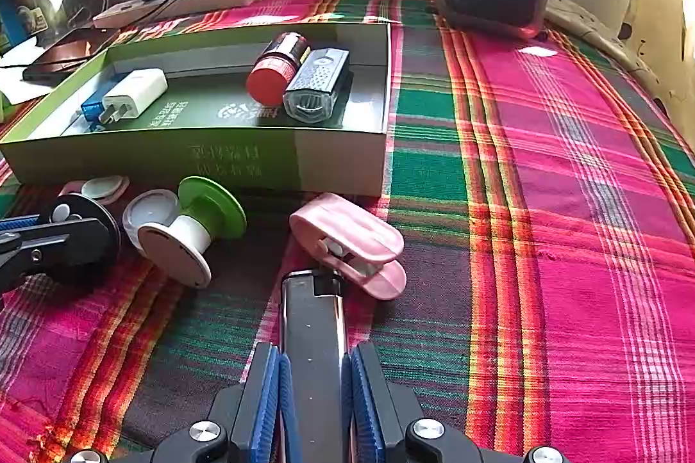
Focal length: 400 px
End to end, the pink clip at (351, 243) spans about forty-seven millimetres.
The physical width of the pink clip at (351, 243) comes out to twenty-five millimetres.
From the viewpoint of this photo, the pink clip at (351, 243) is one hundred thirty-two millimetres away.
